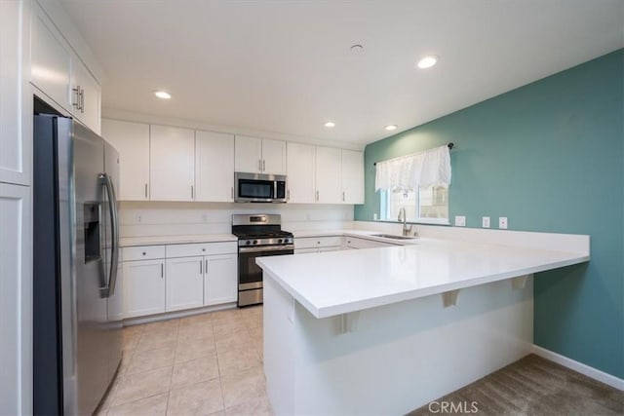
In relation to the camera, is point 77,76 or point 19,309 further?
point 77,76

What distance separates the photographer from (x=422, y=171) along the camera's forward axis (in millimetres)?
3078

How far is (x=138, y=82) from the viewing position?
7.09ft

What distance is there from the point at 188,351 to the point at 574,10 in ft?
11.7

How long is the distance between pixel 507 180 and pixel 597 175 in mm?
576

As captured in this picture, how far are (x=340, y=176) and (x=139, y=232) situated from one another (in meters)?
2.97

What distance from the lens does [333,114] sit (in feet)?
9.50

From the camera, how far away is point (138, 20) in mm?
1452

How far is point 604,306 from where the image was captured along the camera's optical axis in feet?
5.86

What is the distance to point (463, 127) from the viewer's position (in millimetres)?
2697

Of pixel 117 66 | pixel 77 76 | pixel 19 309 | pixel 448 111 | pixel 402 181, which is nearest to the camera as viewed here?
pixel 19 309

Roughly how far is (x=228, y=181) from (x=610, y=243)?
366 cm

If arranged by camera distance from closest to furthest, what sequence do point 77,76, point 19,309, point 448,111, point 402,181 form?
point 19,309, point 77,76, point 448,111, point 402,181

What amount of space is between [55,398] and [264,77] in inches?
91.7

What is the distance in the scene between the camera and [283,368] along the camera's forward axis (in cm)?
131

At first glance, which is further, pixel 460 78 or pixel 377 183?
pixel 377 183

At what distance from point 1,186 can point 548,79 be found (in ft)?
11.4

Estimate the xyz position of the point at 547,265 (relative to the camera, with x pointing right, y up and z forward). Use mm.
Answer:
(1511, -369, 1578)

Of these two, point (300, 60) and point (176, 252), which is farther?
point (176, 252)

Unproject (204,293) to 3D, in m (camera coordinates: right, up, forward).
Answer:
(-1.27, -1.01, 2.90)

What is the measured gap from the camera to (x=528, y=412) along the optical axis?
1.51m

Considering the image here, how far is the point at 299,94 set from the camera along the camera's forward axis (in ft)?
7.85

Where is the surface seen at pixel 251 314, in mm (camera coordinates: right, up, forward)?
(-722, -1260, 2916)
